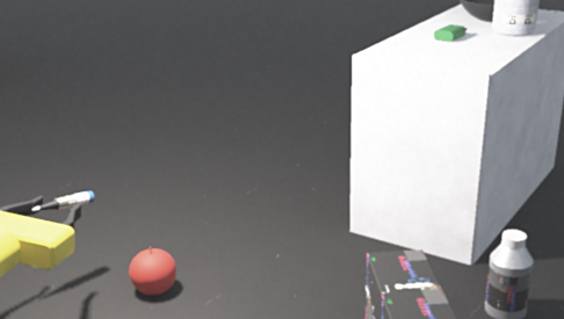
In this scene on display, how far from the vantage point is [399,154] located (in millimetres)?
1168

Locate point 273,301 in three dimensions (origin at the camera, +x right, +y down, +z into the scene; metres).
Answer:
(-0.013, 0.210, 1.082)

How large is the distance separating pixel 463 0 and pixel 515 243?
525mm

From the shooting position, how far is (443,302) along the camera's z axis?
2.274 ft

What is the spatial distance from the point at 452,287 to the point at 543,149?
434mm

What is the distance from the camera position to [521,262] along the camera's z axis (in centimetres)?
99.2

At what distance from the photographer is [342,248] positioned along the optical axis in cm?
122.0

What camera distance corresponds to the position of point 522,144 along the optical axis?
126.5 cm

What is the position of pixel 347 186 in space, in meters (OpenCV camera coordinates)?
(0.129, 0.053, 1.447)

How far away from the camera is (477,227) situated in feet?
3.746

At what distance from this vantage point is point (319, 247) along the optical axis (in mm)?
1225

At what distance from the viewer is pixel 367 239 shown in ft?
4.091
